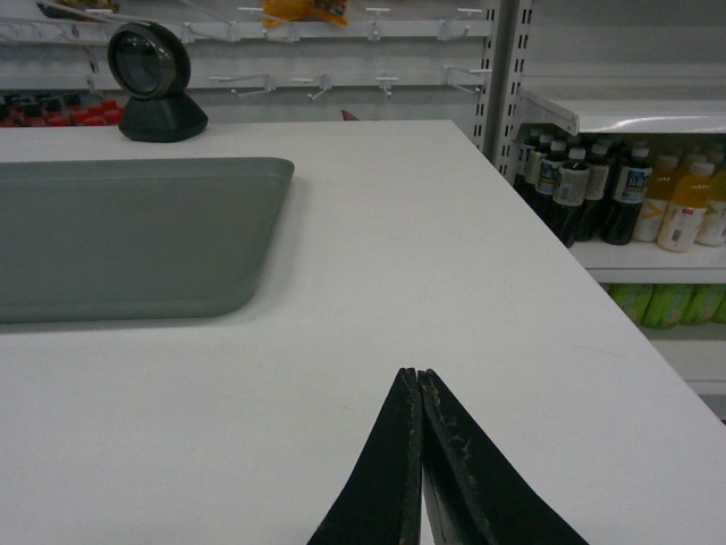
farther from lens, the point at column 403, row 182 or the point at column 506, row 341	The point at column 403, row 182
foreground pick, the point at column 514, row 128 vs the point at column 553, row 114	The point at column 553, row 114
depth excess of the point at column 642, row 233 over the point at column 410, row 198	0.616 m
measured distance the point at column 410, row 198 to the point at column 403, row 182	0.046 m
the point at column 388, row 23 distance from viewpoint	1.028 m
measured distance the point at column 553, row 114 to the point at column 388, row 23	0.431 m
